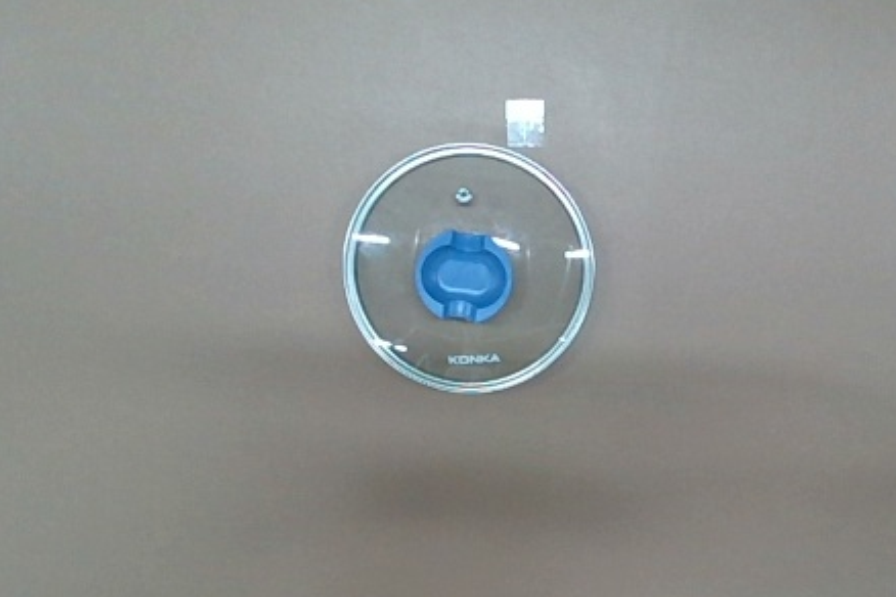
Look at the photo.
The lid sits 50.1 cm from the camera.
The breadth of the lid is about 17.2 cm.
